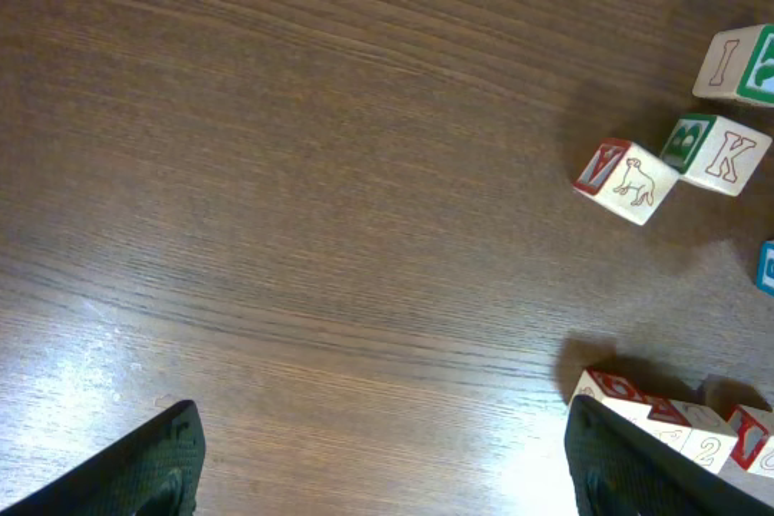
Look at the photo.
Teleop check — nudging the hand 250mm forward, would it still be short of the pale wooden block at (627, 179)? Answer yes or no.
No

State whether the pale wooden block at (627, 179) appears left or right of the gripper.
From what I can see, right.

